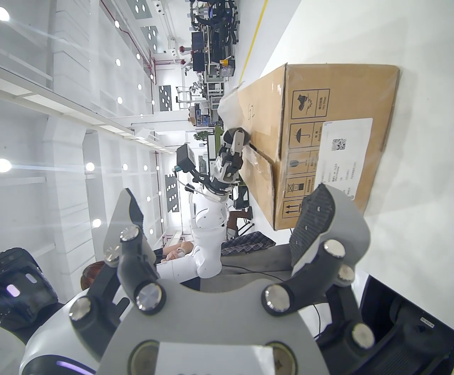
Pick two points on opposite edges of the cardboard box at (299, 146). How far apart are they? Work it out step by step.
Actual size ≈ 23.4 cm
Edges: (246, 147), (384, 146)
Size in the image = √((384 - 246)² + (147 - 146)²) = 138 px
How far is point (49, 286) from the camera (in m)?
0.45
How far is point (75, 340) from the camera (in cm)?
30.6
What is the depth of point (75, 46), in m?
3.80
